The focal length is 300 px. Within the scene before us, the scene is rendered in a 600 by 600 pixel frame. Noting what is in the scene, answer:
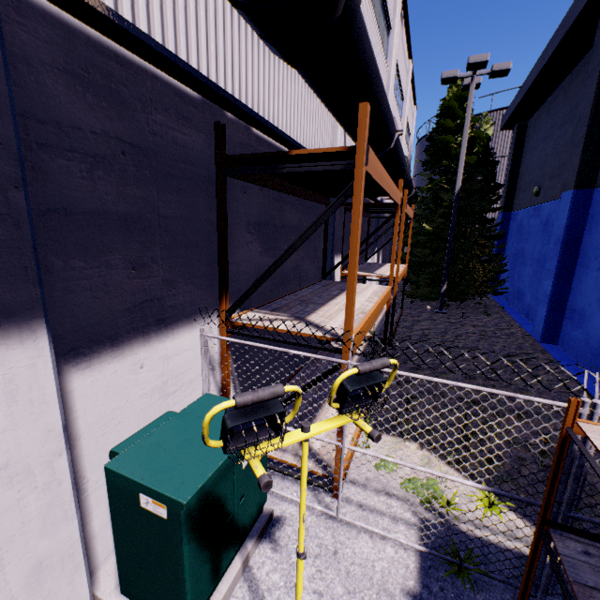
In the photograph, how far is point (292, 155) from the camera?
11.6 ft

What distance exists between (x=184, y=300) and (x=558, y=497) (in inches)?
167

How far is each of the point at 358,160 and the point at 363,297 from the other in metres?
3.42

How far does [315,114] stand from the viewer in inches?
264

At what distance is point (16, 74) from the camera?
199 centimetres

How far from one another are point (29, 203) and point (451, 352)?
10.1 meters

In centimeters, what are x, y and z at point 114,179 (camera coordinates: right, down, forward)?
(-166, -108, 268)

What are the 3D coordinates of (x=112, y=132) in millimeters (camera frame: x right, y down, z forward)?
(-1635, -1456, 2609)

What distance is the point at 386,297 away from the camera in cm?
680

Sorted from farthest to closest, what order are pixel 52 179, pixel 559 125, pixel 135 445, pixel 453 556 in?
pixel 559 125 > pixel 453 556 > pixel 135 445 > pixel 52 179

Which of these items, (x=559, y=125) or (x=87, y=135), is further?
(x=559, y=125)

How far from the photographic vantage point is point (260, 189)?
4938 mm

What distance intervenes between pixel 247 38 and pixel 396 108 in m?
16.8

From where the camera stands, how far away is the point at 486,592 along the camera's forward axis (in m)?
3.06

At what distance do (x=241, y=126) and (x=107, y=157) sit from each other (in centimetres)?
225

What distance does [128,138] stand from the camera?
9.05ft

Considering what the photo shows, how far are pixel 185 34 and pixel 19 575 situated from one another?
499 centimetres

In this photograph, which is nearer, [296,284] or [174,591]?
[174,591]

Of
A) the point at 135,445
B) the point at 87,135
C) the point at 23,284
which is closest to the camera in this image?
the point at 23,284

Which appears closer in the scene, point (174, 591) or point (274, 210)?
point (174, 591)

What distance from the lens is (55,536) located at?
2.36 m

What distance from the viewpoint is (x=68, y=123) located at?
2301 mm

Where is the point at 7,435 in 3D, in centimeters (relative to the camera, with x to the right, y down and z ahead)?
(-195, 90, 200)
